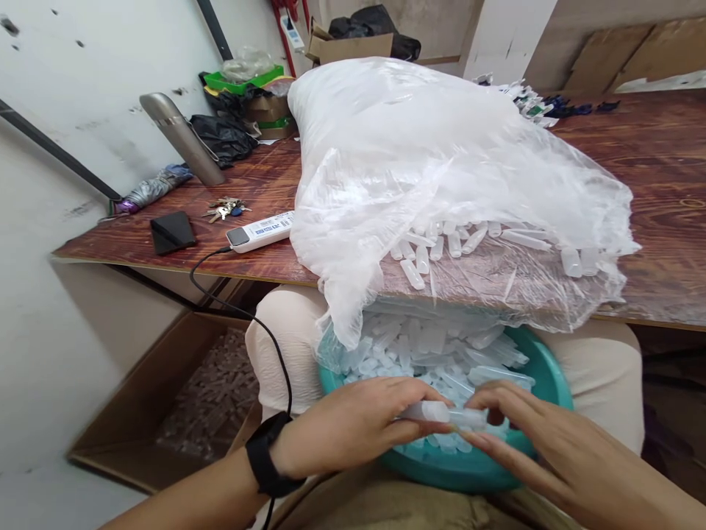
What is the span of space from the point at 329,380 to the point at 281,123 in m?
1.06

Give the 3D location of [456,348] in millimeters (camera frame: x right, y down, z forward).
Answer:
(159, 169, 370)

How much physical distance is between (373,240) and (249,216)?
1.195ft

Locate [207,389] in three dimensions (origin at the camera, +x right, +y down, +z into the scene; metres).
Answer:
(-0.541, 0.612, 0.836)

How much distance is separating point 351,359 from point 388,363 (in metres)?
0.06

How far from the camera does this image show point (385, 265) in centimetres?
37.4

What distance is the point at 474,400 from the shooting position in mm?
228

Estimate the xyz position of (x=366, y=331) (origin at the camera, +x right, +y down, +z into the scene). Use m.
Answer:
(0.021, 0.146, 0.388)

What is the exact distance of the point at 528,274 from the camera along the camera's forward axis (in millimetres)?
344

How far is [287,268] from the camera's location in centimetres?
38.1

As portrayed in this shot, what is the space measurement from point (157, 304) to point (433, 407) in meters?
0.84

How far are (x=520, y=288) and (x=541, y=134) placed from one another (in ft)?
1.12

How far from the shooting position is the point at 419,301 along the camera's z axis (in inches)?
12.93

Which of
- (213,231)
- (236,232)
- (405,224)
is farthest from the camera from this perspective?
(213,231)

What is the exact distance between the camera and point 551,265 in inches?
13.83

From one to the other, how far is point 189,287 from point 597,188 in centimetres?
110.4

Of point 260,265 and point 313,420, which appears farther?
point 260,265

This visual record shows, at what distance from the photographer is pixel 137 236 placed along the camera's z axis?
47.5 cm

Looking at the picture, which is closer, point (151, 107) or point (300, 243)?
point (300, 243)

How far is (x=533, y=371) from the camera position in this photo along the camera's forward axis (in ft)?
1.06

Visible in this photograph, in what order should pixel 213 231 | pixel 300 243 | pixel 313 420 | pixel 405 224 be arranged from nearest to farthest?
1. pixel 313 420
2. pixel 405 224
3. pixel 300 243
4. pixel 213 231

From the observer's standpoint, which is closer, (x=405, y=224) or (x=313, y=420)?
(x=313, y=420)

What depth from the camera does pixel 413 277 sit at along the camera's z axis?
13.31 inches
